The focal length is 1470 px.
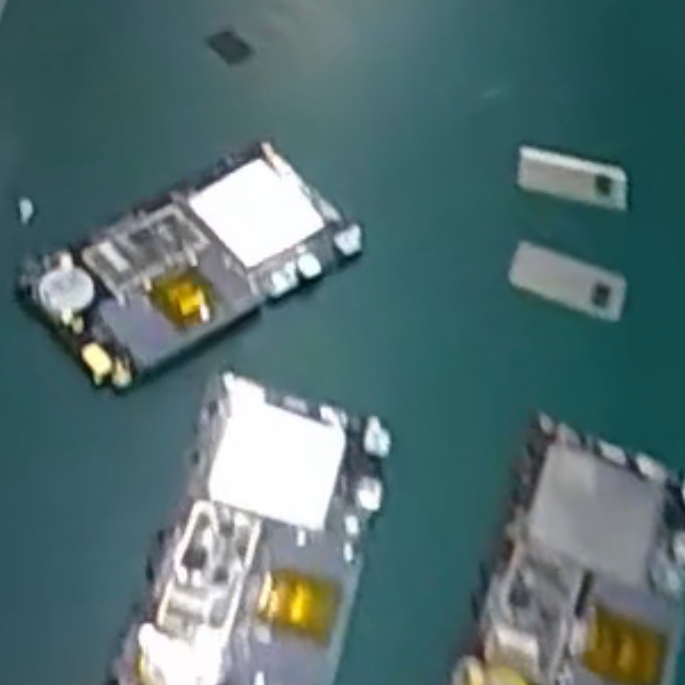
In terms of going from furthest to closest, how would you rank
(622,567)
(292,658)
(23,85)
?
1. (23,85)
2. (622,567)
3. (292,658)

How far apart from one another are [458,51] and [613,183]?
0.323 ft

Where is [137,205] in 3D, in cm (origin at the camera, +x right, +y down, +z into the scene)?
(-8.0, -5.4, 57.1)

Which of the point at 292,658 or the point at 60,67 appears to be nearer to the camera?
the point at 292,658

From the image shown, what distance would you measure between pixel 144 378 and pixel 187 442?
32mm

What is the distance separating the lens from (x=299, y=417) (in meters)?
0.521

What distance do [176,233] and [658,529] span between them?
0.206 meters

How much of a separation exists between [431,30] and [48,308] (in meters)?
0.249

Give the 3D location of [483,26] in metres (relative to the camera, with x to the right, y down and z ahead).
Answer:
(0.065, -0.148, 0.689)

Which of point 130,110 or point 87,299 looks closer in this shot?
point 87,299

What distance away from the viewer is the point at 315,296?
22.21 inches

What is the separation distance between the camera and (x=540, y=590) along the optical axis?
1.643ft

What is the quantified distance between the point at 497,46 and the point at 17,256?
9.86 inches

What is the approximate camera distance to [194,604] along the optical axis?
1.560 ft

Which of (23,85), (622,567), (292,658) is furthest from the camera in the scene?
(23,85)

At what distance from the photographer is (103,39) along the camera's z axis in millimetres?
636

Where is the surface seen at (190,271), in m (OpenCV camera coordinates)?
(-0.058, -0.027, 0.554)

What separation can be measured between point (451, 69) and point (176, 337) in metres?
0.206

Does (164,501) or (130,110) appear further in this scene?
(130,110)

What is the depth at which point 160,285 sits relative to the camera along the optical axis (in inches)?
21.62

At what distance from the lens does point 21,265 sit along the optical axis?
0.541 metres

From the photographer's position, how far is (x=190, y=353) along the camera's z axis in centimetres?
53.1

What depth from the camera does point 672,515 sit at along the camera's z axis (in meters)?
0.526
